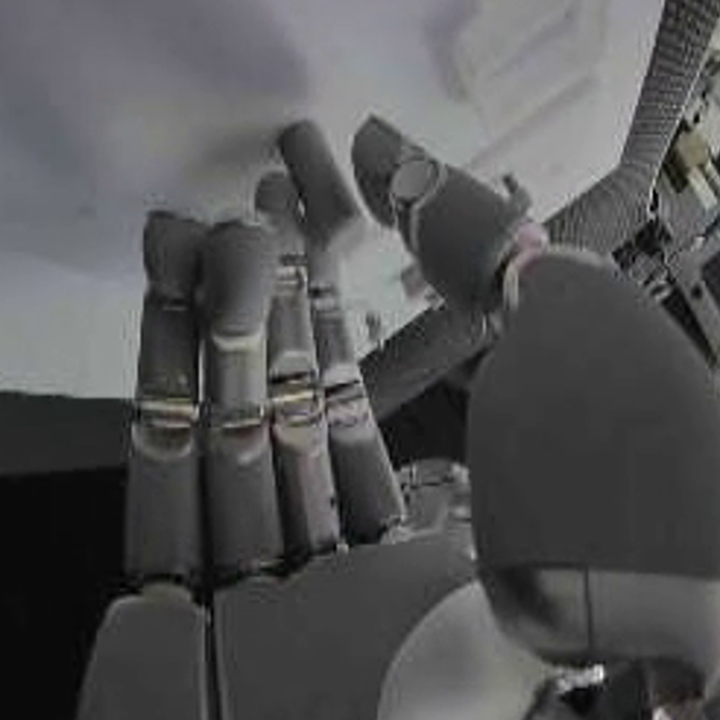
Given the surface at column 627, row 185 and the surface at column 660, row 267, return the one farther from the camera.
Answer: Probably the surface at column 660, row 267.
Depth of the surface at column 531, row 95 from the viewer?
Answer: It's roughly 0.170 meters from the lens.
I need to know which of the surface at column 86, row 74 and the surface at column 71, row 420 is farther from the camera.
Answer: The surface at column 71, row 420 is the more distant one.
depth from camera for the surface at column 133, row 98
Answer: Estimated at 0.095 meters.
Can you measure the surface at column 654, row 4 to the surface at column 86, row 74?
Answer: The distance is about 0.256 meters.
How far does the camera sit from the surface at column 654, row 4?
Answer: About 0.136 meters from the camera.
